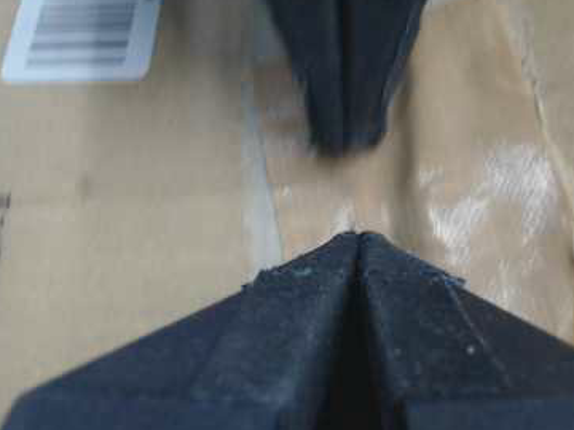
How much distance lies between pixel (262, 258) and pixel (50, 293), point to point?
Options: 2.8 cm | 4.5 cm
2.8 cm
What distance separates pixel (50, 293) from the camera?
Options: 8.2 cm | 13.6 cm
13.6 cm
Camera distance of pixel (265, 196)?
Options: 13.7 cm | 20.1 cm
13.7 cm
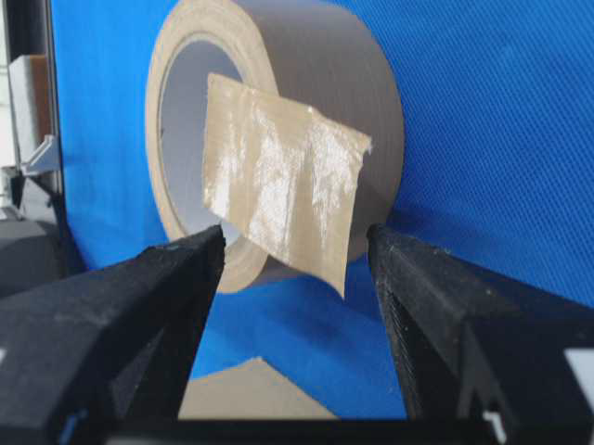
How much distance lies between the tape seen at (283, 191) and pixel (79, 231), point to point?
Options: 34.2 cm | 65.9 cm | 17.7 cm
34.2 cm
What distance separates pixel (79, 231) from the camera?
Options: 45.7 cm | 89.5 cm
45.7 cm
Camera distance of the tape seen at (283, 191)?
Options: 7.2 cm | 15.6 cm
15.6 cm
